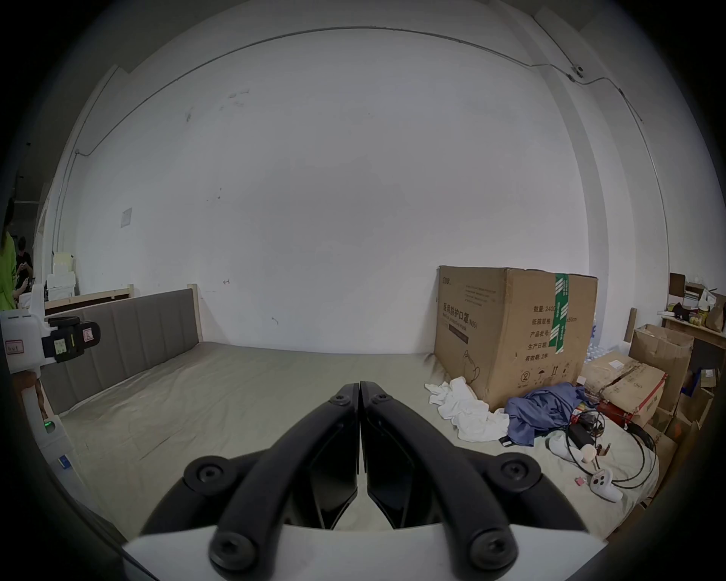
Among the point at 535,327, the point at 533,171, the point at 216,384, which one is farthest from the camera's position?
the point at 533,171

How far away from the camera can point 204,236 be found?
1115mm

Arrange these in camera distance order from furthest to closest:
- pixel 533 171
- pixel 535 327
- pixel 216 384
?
pixel 533 171 > pixel 216 384 > pixel 535 327

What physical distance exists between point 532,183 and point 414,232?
0.967 meters

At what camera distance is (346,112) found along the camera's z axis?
1.024 m

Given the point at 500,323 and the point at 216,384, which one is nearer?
the point at 500,323

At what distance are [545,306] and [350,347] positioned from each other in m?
0.963

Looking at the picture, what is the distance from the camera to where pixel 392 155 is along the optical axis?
3.461 ft

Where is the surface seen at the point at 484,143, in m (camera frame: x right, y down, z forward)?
(0.772, -0.940, 1.020)

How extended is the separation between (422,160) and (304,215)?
0.739 m

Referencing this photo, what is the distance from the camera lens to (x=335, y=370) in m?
0.940

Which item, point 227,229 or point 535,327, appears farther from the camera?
point 227,229

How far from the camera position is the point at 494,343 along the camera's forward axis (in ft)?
1.872

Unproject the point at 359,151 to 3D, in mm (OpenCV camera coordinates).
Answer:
(-24, -792, 1056)

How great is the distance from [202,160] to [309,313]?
1.352 meters

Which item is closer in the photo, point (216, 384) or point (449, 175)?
point (216, 384)

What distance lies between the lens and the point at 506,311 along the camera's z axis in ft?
1.738

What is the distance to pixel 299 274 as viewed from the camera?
1138mm

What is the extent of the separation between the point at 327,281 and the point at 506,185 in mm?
1258

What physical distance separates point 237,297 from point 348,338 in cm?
71.5

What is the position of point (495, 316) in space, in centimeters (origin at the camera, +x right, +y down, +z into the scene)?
(40.3, 7.6, 57.6)

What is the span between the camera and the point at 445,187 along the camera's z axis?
1069mm

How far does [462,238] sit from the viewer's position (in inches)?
43.37
